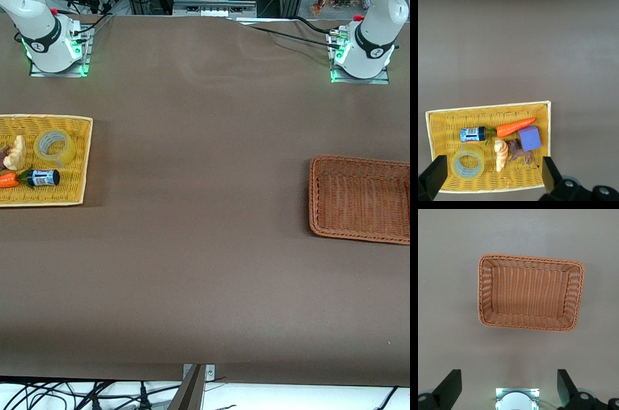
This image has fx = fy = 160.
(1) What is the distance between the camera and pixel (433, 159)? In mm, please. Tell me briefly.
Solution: Its depth is about 499 mm.
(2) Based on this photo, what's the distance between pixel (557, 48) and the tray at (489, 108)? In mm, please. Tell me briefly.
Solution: It's about 300 mm.
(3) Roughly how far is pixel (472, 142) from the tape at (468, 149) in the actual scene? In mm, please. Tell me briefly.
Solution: I'd say 45 mm.
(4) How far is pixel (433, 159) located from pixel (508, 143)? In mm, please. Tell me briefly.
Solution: Somewhere around 251 mm.
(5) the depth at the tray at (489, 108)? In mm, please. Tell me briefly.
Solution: Its depth is about 497 mm.
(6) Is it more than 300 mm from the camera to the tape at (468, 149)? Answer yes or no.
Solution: yes
